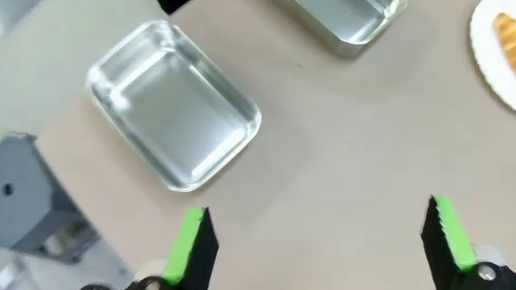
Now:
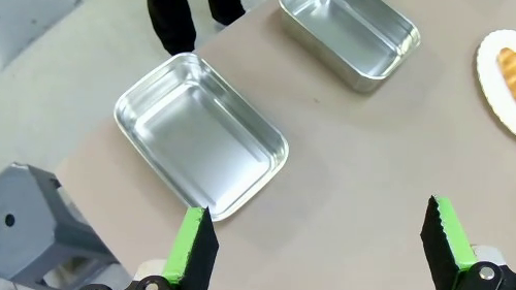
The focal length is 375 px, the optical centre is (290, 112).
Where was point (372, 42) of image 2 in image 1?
[359, 4]
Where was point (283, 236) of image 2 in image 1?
[258, 206]
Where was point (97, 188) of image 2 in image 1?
[76, 158]
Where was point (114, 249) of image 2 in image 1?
[92, 218]
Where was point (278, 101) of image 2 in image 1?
[257, 66]
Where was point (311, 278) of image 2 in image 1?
[286, 249]
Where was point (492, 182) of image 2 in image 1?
[482, 154]
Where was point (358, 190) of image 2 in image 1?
[338, 159]
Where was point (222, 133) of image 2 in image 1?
[198, 101]
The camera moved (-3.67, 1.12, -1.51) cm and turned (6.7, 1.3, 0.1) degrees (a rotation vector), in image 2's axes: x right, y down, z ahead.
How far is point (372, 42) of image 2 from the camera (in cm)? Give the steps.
Match in image 1: (359, 4)
Lens distortion: small
Without the rotation = (359, 4) rotated by (-6.7, -1.3, -0.1) degrees = (348, 50)
Parallax in x = 348 - 372 = -24 px
Pixels from centre = 348 - 290 = 58 px
Depth = (focal length × move right - pixels from centre × move ahead) / parallax = (375 × (-3.67) - 58 × (-1.51)) / (-24) = (-1376.25 - (-87.58)) / (-24) = -1288.67 / (-24) = 53.7 cm
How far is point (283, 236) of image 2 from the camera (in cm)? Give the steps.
Match in image 1: (258, 206)
Lens distortion: small
Without the rotation = (258, 206) rotated by (-6.7, -1.3, -0.1) degrees = (248, 255)
Parallax in x = 248 - 283 = -35 px
Pixels from centre = 248 - 290 = -42 px
Depth = (focal length × move right - pixels from centre × move ahead) / parallax = (375 × (-3.67) - (-42) × (-1.51)) / (-35) = (-1376.25 - 63.42) / (-35) = -1439.67 / (-35) = 41.1 cm
